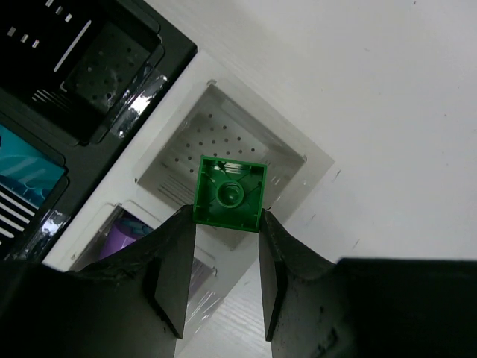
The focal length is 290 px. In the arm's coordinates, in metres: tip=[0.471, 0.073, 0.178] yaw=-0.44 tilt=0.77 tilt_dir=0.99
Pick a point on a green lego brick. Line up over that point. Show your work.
Green lego brick: at (230, 192)
Going straight down, the gripper lands at: (226, 214)
Error right in the picture ≈ 0.002 m
Error up in the picture ≈ 0.011 m
Picture right, in the arm's axes = (cos(yaw), sin(yaw)) = (cos(-0.44), sin(-0.44)) = (0.905, -0.426)
Picture up, in the arm's axes = (-sin(yaw), cos(yaw)) = (0.426, 0.905)
Move = error right * picture right + error up * picture up = 0.002 * (0.905, -0.426) + 0.011 * (0.426, 0.905) = (0.006, 0.009) m
Goal = tip + move = (0.471, 0.073) + (0.006, 0.009) = (0.477, 0.082) m
Length of the move = sqrt(0.006^2 + 0.009^2) = 0.011 m
Lined up before the move (within 0.02 m)? 0.011 < 0.02, so yes
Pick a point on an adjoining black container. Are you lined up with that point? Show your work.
Adjoining black container: at (171, 56)
Going straight down, the gripper lands at: (226, 214)
Error right in the picture ≈ -0.028 m
Error up in the picture ≈ 0.084 m
Picture right, in the arm's axes = (cos(yaw), sin(yaw)) = (cos(-0.44), sin(-0.44)) = (0.905, -0.426)
Picture up, in the arm's axes = (-sin(yaw), cos(yaw)) = (0.426, 0.905)
Move = error right * picture right + error up * picture up = -0.028 * (0.905, -0.426) + 0.084 * (0.426, 0.905) = (0.010, 0.088) m
Goal = tip + move = (0.471, 0.073) + (0.010, 0.088) = (0.481, 0.161) m
Length of the move = sqrt(0.010^2 + 0.088^2) = 0.089 m
Lined up (within 0.02 m)? 0.089 >= 0.02, so no
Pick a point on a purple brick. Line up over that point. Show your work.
Purple brick: at (123, 230)
Going straight down, the gripper lands at: (226, 214)
Error right in the picture ≈ -0.071 m
Error up in the picture ≈ -0.031 m
Picture right, in the arm's axes = (cos(yaw), sin(yaw)) = (cos(-0.44), sin(-0.44)) = (0.905, -0.426)
Picture up, in the arm's axes = (-sin(yaw), cos(yaw)) = (0.426, 0.905)
Move = error right * picture right + error up * picture up = -0.071 * (0.905, -0.426) + (-0.031) * (0.426, 0.905) = (-0.077, 0.002) m
Goal = tip + move = (0.471, 0.073) + (-0.077, 0.002) = (0.394, 0.075) m
Length of the move = sqrt((-0.077)^2 + 0.002^2) = 0.077 m
Lined up before the move (within 0.02 m)? 0.077 >= 0.02, so no
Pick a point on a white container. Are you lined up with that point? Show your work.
White container: at (291, 151)
Going straight down, the gripper lands at: (226, 214)
Error right in the picture ≈ 0.046 m
Error up in the picture ≈ 0.031 m
Picture right, in the arm's axes = (cos(yaw), sin(yaw)) = (cos(-0.44), sin(-0.44)) = (0.905, -0.426)
Picture up, in the arm's axes = (-sin(yaw), cos(yaw)) = (0.426, 0.905)
Move = error right * picture right + error up * picture up = 0.046 * (0.905, -0.426) + 0.031 * (0.426, 0.905) = (0.055, 0.008) m
Goal = tip + move = (0.471, 0.073) + (0.055, 0.008) = (0.526, 0.081) m
Length of the move = sqrt(0.055^2 + 0.008^2) = 0.056 m
Lined up (within 0.02 m)? 0.056 >= 0.02, so no
